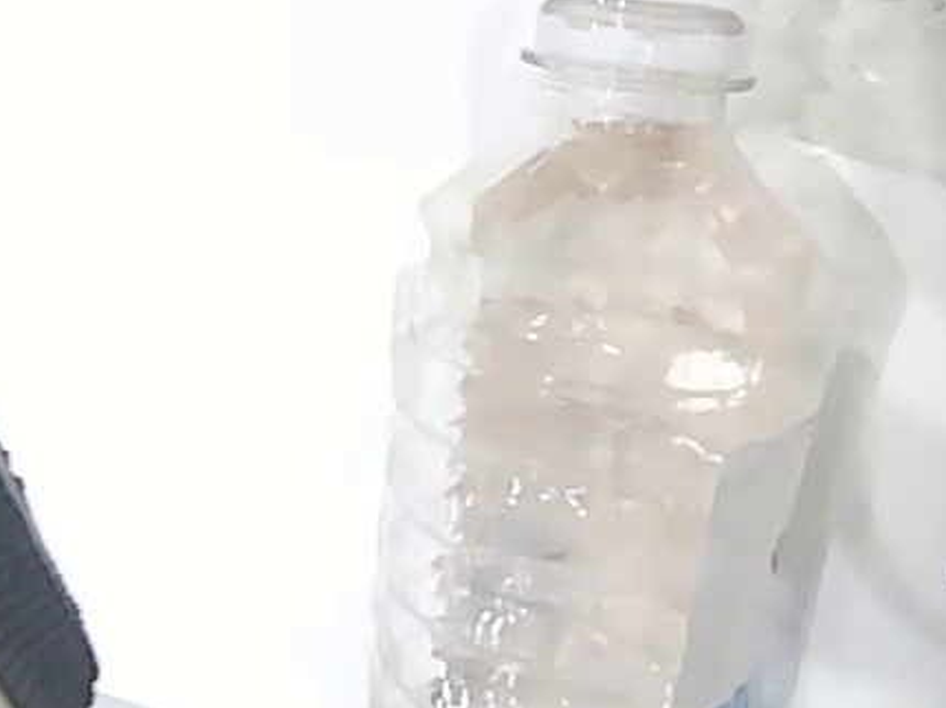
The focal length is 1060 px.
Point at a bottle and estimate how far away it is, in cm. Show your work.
Location: (610, 366)
Edge pixels: (393, 450), (796, 493)
Span in pixels = sqrt((796 - 393)**2 + (493 - 450)**2) = 405 px
Actual span ~ 7.2 cm
Distance = focal length * actual span / span in pixels = 1060 * 7.2 / 405 = 18.8 cm
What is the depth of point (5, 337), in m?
0.259
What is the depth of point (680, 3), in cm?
16.9
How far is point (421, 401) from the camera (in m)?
0.198
